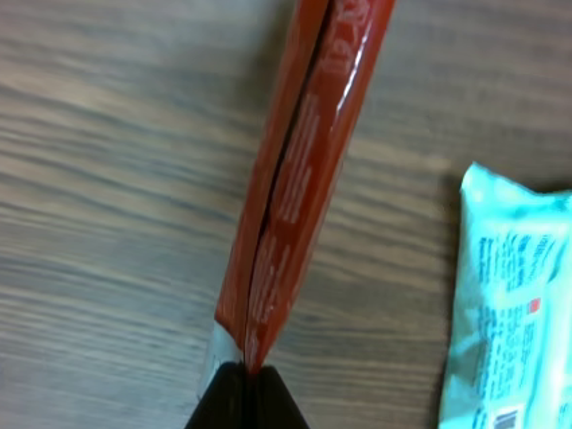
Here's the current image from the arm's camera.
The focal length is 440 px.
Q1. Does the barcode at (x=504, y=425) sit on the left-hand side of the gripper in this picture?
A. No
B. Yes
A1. A

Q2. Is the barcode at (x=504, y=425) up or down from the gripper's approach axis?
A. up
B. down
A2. B

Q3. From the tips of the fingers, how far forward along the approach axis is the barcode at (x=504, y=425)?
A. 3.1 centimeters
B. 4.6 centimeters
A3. B

